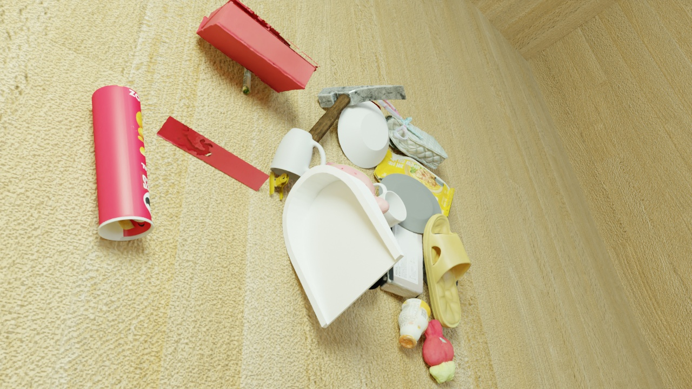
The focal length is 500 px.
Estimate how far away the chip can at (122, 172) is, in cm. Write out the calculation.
Edges: (117, 85), (125, 241)
Physical span across the line of sight ≈ 22.2 cm
Span in the image = sqrt((125 - 117)^2 + (241 - 85)^2) = 156 px
Depth = focal length * physical span / span in the image = 500 * 22.2 / 156 = 71.2 cm
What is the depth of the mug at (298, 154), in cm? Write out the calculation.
Edges: (310, 133), (290, 179)
Physical span across the line of sight ≈ 9.7 cm
Span in the image = sqrt((310 - 290)^2 + (179 - 133)^2) = 50 px
Depth = focal length * physical span / span in the image = 500 * 9.7 / 50 = 97.0 cm
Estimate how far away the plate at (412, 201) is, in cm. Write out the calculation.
Edges: (396, 173), (422, 234)
Physical span across the line of sight ≈ 15.9 cm
Span in the image = sqrt((422 - 396)^2 + (234 - 173)^2) = 66 px
Depth = focal length * physical span / span in the image = 500 * 15.9 / 66 = 120.5 cm
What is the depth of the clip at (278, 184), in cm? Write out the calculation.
Edges: (279, 175), (279, 200)
Physical span across the line of sight ≈ 4.8 cm
Span in the image = 200 - 175 = 25 px
Depth = focal length * physical span / span in the image = 500 * 4.8 / 25 = 96.0 cm
